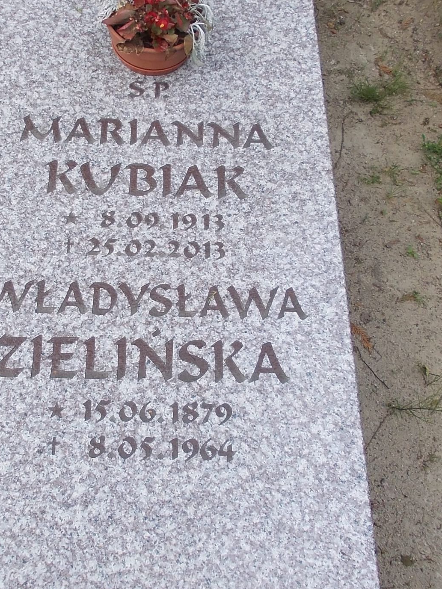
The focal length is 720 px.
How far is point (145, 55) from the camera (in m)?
1.303
